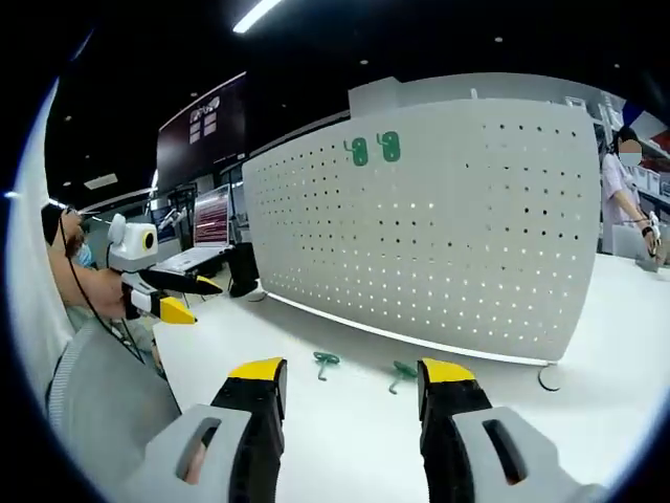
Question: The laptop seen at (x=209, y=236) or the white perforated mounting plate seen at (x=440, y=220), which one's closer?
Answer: white perforated mounting plate

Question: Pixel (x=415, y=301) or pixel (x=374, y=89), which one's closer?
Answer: pixel (x=415, y=301)

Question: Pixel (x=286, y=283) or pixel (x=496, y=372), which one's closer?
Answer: pixel (x=496, y=372)

